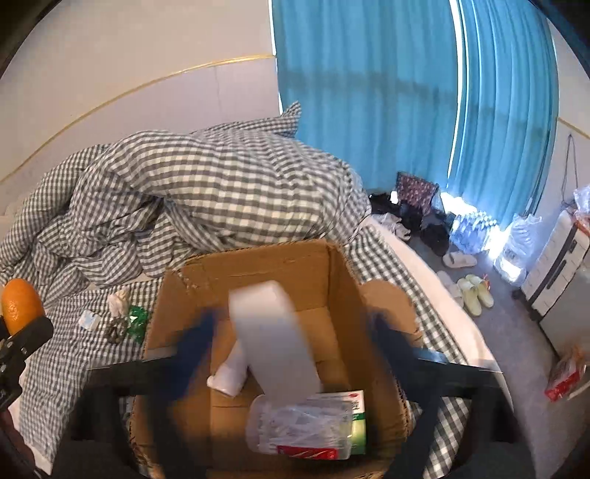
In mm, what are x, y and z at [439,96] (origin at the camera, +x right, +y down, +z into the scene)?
(1172, -1223, 1262)

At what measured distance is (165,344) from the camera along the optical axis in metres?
0.233

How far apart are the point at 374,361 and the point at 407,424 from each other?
79 mm

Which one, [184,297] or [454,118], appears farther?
[454,118]

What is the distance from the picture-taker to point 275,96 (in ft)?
3.513

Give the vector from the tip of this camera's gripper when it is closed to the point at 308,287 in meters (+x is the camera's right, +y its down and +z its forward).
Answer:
(0.021, 0.029, 0.234)

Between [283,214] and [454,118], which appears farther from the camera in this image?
[454,118]

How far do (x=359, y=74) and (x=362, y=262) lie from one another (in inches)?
53.32

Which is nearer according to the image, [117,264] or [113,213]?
[113,213]

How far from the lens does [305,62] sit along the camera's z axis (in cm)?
101.7

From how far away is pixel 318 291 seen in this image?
37.1 cm

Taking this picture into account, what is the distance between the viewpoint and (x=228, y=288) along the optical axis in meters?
0.342

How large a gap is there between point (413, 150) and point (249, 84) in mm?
1361

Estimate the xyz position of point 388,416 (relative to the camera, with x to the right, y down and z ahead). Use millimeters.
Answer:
(85, 154, 152)

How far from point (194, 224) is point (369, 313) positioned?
1.026ft

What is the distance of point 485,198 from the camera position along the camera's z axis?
1.457m

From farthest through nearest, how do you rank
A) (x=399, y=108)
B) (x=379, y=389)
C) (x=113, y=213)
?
(x=399, y=108)
(x=113, y=213)
(x=379, y=389)

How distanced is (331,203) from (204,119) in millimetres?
1105

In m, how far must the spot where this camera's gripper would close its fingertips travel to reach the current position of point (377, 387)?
0.142

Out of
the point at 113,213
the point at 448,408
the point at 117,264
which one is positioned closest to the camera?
the point at 448,408

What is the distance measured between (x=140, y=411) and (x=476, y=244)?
1.822 metres

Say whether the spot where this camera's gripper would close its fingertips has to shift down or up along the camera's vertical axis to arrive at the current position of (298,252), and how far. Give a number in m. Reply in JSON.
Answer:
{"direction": "up", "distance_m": 0.029}

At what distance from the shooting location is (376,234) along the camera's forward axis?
0.504 m

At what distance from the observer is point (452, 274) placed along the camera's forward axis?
115.7 centimetres

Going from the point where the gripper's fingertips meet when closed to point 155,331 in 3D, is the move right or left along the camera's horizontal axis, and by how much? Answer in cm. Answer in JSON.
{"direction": "left", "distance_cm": 17.0}

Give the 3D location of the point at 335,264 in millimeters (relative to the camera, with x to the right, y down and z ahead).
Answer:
(56, 23, 314)

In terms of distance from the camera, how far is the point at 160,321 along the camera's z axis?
24.0 cm
